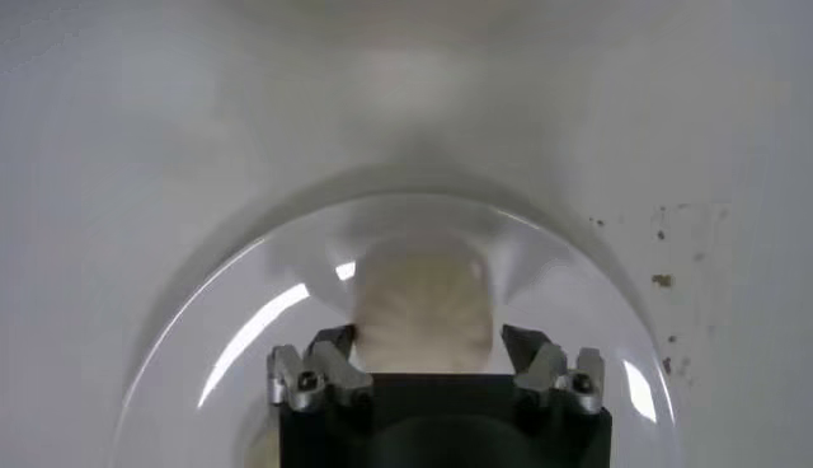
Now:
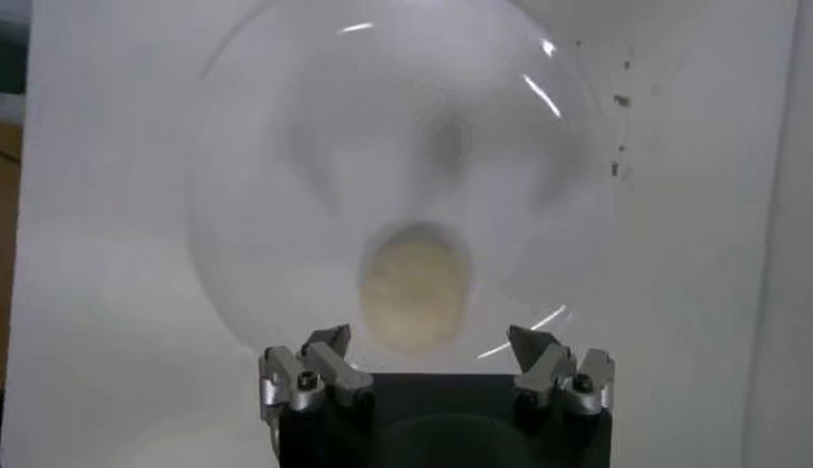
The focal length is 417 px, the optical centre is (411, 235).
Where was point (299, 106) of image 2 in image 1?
[261, 379]
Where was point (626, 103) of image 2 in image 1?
[668, 282]
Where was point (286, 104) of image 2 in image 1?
[245, 381]
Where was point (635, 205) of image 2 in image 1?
[701, 404]
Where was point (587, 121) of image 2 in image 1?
[625, 316]
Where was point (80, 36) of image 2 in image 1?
out of view
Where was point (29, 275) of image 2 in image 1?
out of view
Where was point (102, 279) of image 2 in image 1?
out of view
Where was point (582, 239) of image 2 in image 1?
[644, 464]
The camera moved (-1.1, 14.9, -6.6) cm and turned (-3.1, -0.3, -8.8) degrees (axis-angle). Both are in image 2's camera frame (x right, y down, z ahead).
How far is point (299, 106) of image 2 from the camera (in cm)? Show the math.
Same point in image 1: (261, 379)
Lens distortion: small
Without the rotation = (261, 379) rotated by (3.1, 0.3, 8.8) degrees = (248, 330)
Disparity in y = 330 - 106 = 224 px
Pixels from centre = 330 - 235 = 95 px
Depth = (focal length · move down - pixels from centre · move ahead) / disparity = (417 · 14.9 - 95 · (-6.6)) / 224 = (6213.3 - (-627)) / 224 = 6840.3 / 224 = 30.5 cm
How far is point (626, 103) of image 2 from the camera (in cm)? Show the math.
Same point in image 1: (668, 282)
Lens distortion: small
Without the rotation = (668, 282) rotated by (3.1, 0.3, 8.8) degrees = (661, 298)
Disparity in y = 298 - 103 = 195 px
Pixels from centre = 298 - 235 = 63 px
Depth = (focal length · move down - pixels from centre · move ahead) / disparity = (417 · 14.9 - 63 · (-6.6)) / 195 = (6213.3 - (-415.8)) / 195 = 6629.1 / 195 = 34.0 cm
